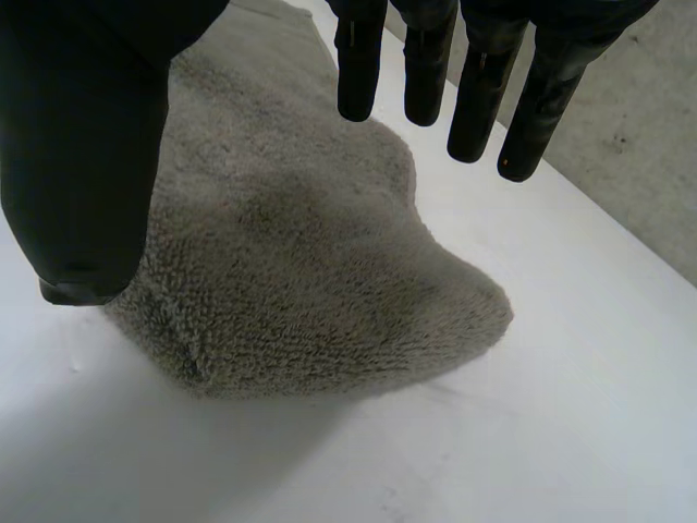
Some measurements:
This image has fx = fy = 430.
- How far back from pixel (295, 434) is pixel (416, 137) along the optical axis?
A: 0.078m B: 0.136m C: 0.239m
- C
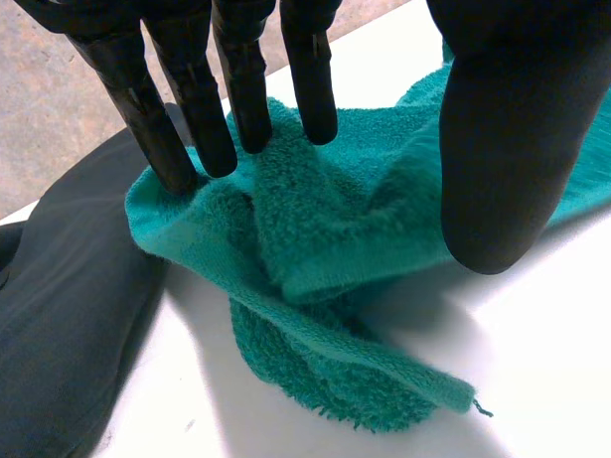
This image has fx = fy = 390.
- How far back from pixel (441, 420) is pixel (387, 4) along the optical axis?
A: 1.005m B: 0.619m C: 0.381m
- B
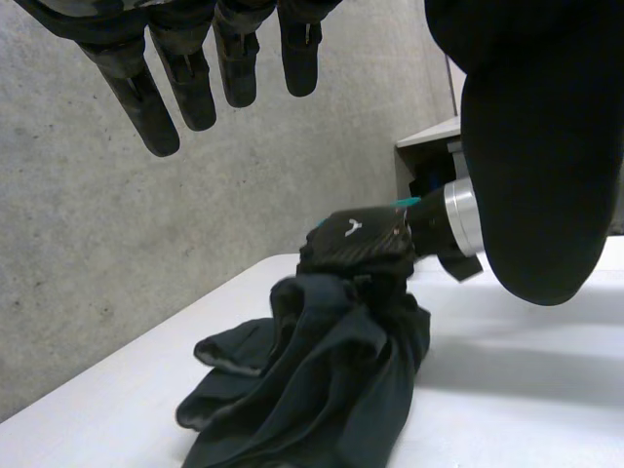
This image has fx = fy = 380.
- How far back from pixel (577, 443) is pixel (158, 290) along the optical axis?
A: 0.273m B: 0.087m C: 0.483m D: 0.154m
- C
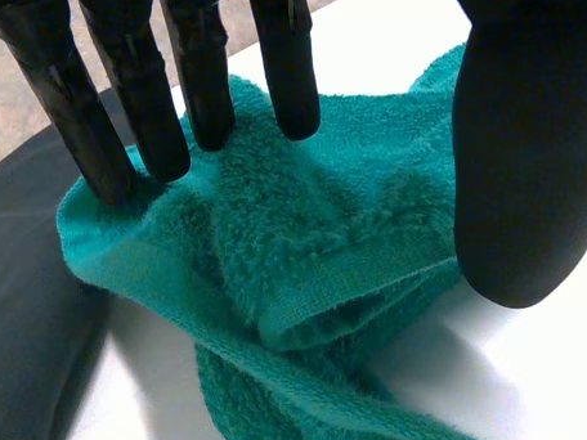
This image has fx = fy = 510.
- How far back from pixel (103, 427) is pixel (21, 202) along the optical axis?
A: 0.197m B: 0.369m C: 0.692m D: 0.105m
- D
